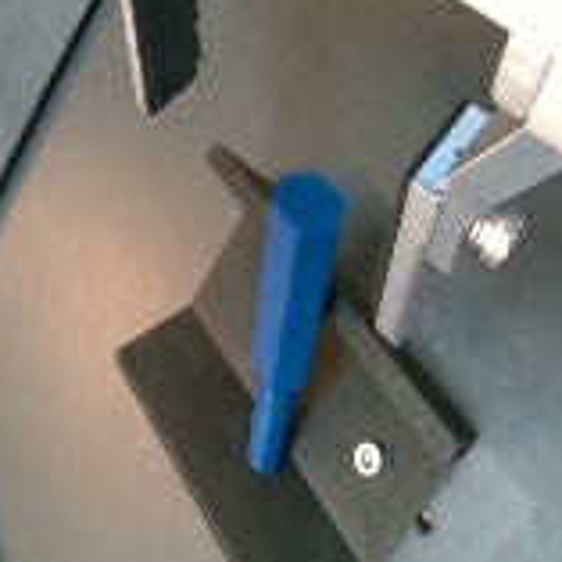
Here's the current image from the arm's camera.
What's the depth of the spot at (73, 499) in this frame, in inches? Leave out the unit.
11.5
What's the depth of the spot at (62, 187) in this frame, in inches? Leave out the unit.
12.5
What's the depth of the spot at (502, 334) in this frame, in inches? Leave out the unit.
8.3
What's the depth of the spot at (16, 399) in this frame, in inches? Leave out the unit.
12.5
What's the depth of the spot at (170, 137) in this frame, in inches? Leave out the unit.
11.3
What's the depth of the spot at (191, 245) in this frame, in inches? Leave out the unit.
10.8
